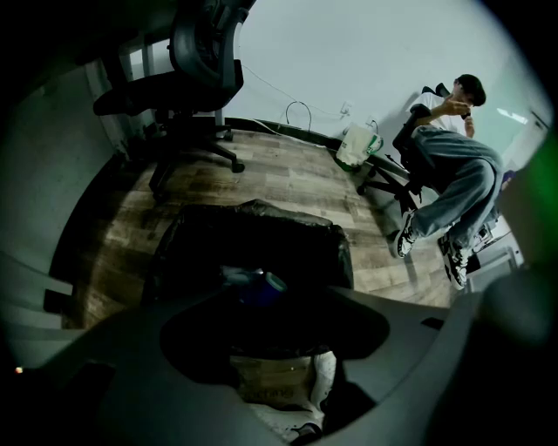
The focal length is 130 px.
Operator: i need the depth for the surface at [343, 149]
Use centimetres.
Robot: 85.3
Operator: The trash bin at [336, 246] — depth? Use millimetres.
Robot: 195
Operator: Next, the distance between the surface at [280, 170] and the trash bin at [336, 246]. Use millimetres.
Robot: 640
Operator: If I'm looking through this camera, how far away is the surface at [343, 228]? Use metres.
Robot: 0.615
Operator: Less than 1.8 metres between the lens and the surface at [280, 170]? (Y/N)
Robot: Y
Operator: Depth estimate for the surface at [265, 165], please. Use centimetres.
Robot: 72.4
